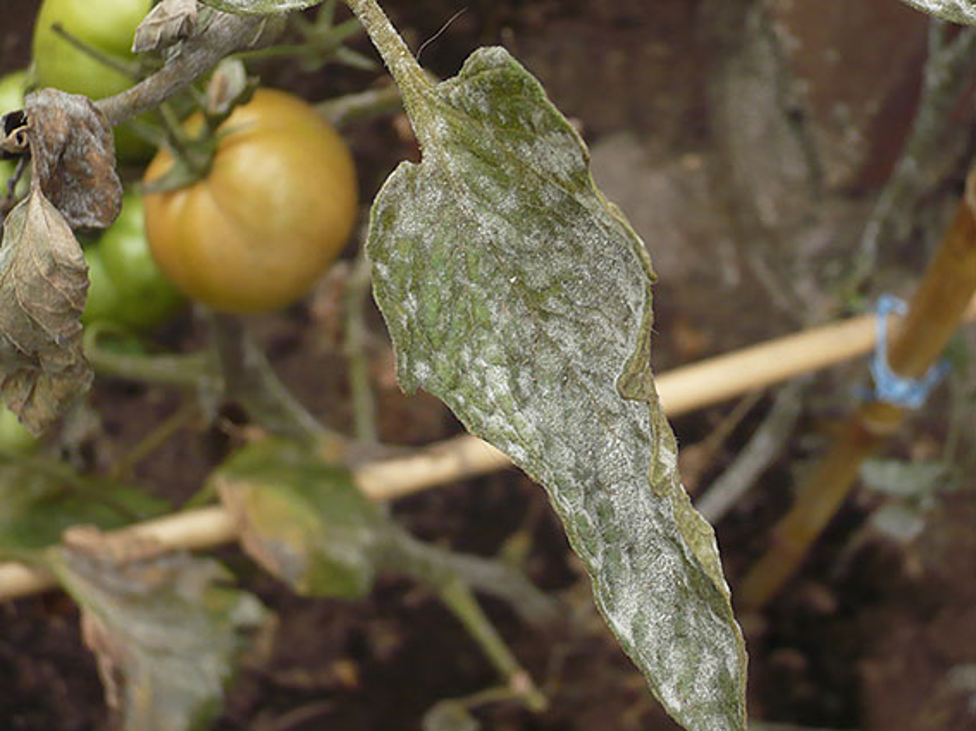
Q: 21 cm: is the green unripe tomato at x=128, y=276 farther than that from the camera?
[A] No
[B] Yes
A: B
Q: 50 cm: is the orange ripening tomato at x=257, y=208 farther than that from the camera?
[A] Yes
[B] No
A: B
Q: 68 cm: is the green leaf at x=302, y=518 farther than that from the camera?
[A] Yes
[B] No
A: B
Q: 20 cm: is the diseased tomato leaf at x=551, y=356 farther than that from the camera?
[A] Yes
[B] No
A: A
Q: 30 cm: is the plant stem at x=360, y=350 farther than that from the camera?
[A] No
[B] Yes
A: B
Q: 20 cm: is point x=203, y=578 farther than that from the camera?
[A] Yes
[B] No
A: A
